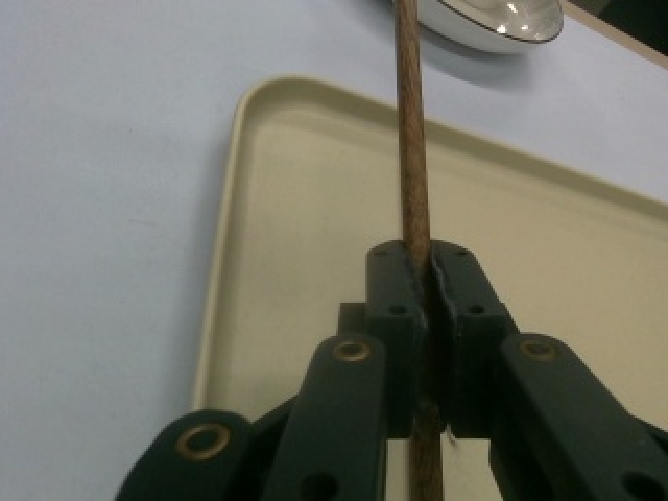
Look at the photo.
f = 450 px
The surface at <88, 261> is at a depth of 13.7cm.
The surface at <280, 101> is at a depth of 19.0cm.
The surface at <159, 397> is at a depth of 12.5cm.
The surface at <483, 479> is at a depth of 14.7cm.
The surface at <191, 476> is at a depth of 5.1cm.
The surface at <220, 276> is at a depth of 13.8cm.
